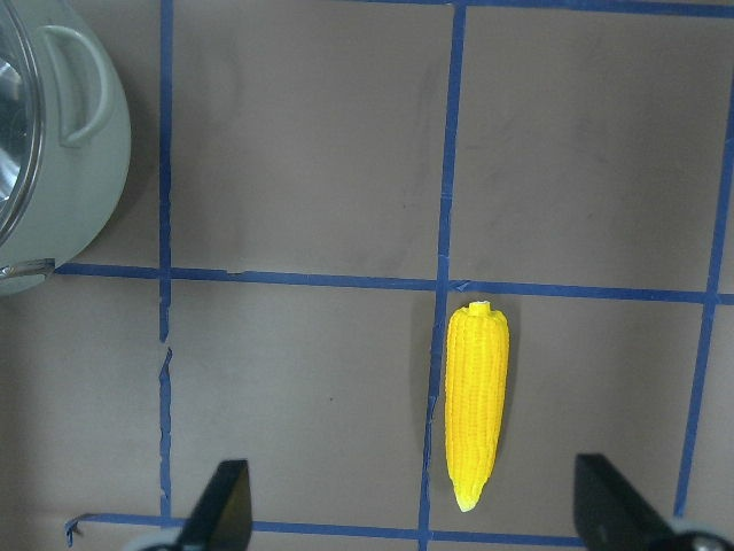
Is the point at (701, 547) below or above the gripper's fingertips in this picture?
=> below
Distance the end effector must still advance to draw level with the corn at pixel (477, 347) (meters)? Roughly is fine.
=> approx. 0.27 m
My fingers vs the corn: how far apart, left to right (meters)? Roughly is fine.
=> right 0.07 m
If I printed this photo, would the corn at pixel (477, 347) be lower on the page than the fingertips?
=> no
